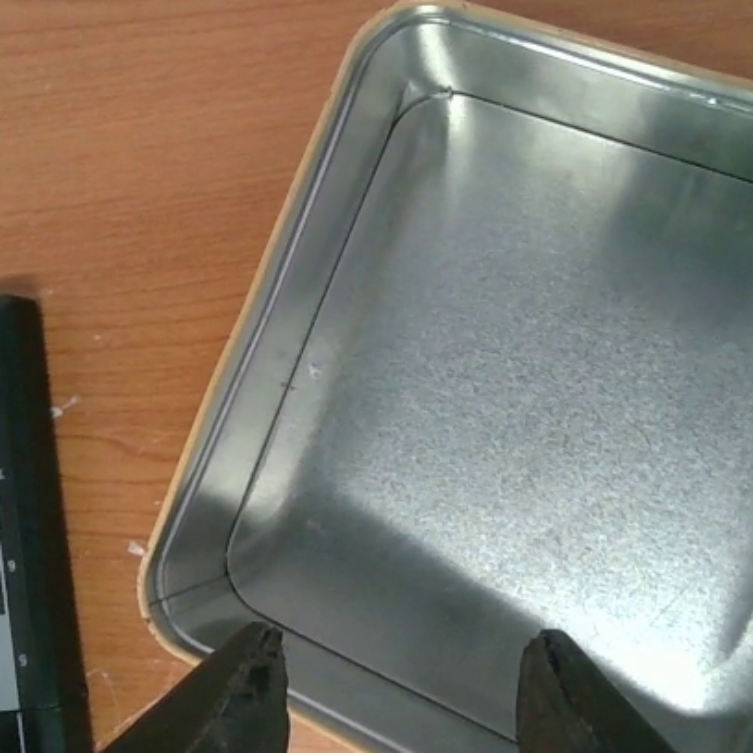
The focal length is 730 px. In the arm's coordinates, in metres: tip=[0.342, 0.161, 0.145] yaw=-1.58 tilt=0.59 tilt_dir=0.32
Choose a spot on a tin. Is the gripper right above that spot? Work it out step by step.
Tin: at (604, 433)
Going straight down, the gripper lands at: (502, 546)
Gap right in the picture ~ 0.031 m
Gap up in the picture ~ 0.034 m
Picture right, in the arm's axes = (cos(yaw), sin(yaw)) = (cos(-1.58), sin(-1.58)) = (-0.009, -1.000)
Picture up, in the arm's axes = (-sin(yaw), cos(yaw)) = (1.000, -0.009)
Move = gap right * picture right + gap up * picture up = 0.031 * (-0.009, -1.000) + 0.034 * (1.000, -0.009) = (0.034, -0.031) m
Goal = tip + move = (0.342, 0.161) + (0.034, -0.031) = (0.376, 0.130) m
Length of the move = sqrt(0.034**2 + (-0.031)**2) = 0.046 m
Lined up (within 0.02 m)? 0.046 >= 0.02, so no
